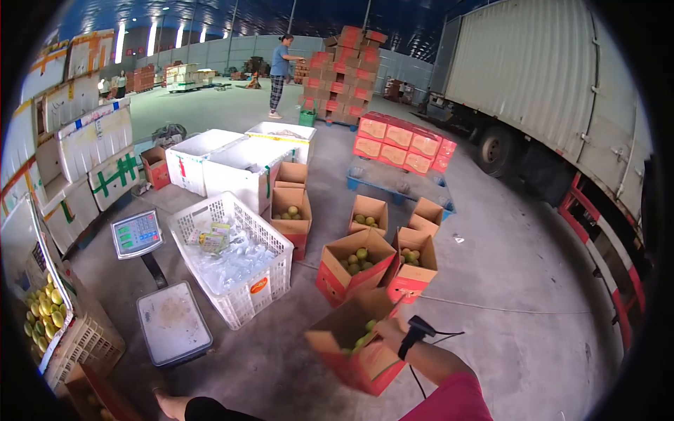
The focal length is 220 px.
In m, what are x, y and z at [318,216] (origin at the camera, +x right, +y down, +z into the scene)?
(-0.077, 0.043, 1.425)

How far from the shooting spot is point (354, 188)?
1714mm

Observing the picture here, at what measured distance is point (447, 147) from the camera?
2.04 m

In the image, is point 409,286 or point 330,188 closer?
point 409,286

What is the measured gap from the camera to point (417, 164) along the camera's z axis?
1.88 metres

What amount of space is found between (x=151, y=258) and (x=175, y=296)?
0.684 ft

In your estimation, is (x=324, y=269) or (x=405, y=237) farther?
(x=405, y=237)

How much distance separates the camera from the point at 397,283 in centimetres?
89.7

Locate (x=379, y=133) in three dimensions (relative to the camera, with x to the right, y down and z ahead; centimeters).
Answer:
(46.2, -70.1, 187.3)

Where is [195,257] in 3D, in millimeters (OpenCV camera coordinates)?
(-568, 204, 768)

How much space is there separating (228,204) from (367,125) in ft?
4.70

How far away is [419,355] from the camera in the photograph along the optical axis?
0.36m

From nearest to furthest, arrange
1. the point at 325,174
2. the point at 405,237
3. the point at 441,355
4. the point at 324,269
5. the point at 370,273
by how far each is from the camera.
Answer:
the point at 441,355
the point at 370,273
the point at 324,269
the point at 405,237
the point at 325,174

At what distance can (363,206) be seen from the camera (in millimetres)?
1187

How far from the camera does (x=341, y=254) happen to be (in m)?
0.90

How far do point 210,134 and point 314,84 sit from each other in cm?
187.2

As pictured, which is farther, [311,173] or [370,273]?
[311,173]

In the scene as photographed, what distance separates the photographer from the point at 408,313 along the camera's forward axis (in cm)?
97.3

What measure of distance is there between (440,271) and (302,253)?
2.633 ft

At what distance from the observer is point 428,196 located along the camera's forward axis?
5.514 feet

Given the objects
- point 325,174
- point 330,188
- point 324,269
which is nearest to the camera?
point 324,269

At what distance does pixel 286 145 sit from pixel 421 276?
1355 mm

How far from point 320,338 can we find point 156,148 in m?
1.84
